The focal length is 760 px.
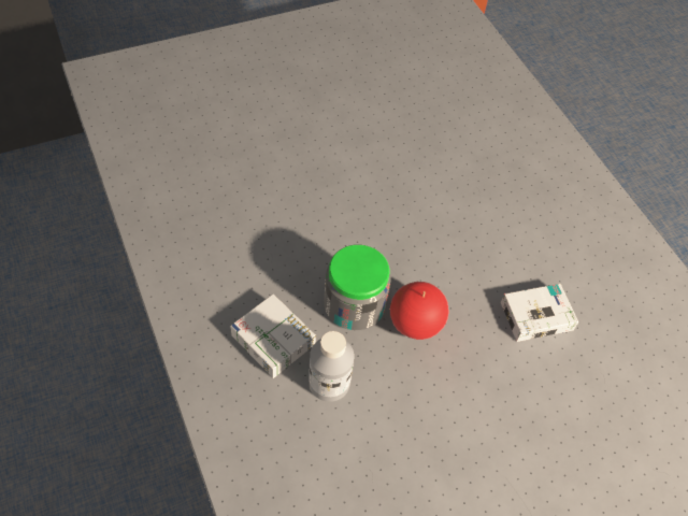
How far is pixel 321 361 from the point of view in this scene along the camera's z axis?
3.039ft

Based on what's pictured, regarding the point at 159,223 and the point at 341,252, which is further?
the point at 159,223

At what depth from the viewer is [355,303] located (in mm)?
992

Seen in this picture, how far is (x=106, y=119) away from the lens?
1.247m

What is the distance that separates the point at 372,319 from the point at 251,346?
168mm

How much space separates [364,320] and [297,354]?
101mm

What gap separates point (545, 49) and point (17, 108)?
1.559 m

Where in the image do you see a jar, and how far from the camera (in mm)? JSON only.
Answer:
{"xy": [356, 287], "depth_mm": 984}

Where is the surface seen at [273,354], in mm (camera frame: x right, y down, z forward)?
(-92, 125, 996)

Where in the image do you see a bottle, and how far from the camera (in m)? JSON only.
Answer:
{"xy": [330, 367], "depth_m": 0.925}

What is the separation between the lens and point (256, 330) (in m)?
1.014

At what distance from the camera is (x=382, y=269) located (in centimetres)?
100.2

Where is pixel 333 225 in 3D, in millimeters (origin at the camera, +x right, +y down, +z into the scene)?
(-15, -49, 1155)

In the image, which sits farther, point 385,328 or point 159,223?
point 159,223

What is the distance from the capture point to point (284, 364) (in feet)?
3.295

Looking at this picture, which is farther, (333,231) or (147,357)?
(147,357)

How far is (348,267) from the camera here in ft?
3.283

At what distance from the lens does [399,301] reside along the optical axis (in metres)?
1.015

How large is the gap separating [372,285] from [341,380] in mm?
129

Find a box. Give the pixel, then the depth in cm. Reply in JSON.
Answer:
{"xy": [539, 312], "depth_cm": 106.1}
